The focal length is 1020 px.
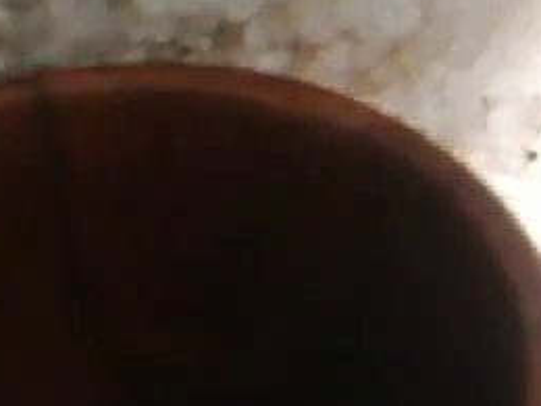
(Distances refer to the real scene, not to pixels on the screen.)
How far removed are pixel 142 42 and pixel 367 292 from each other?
0.106 ft

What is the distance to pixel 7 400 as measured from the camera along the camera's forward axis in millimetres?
110

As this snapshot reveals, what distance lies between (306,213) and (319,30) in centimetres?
1.8

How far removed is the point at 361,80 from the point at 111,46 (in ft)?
0.09

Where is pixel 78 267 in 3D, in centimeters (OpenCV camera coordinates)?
(-2.0, 0.7, 10.5)

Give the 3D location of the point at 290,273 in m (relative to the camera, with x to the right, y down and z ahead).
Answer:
(0.002, 0.007, 0.105)

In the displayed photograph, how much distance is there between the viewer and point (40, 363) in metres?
0.11

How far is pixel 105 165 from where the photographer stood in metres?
0.10

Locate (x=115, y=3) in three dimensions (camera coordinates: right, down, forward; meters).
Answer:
(-0.014, -0.018, 0.090)

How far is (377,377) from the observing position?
0.11 meters

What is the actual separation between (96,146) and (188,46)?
0.01 m

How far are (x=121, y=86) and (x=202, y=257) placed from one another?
0.02m

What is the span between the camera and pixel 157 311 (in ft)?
0.36

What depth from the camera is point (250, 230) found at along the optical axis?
4.04 inches

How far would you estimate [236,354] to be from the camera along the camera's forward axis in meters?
0.11

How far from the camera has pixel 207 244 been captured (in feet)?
0.34

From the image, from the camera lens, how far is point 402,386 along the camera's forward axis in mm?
104

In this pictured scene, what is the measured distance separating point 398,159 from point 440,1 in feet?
0.06
